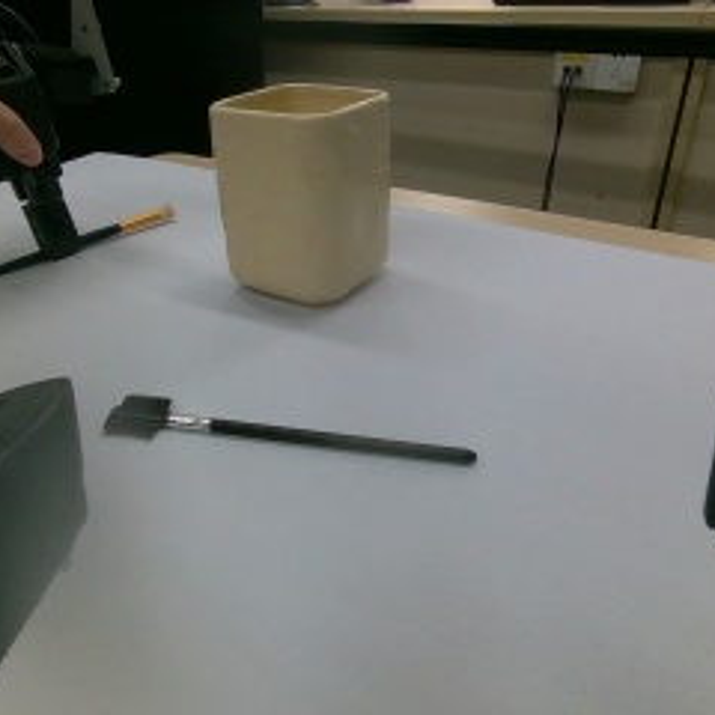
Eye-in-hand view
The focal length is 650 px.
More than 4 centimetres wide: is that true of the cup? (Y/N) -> Y
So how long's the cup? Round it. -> 14 centimetres
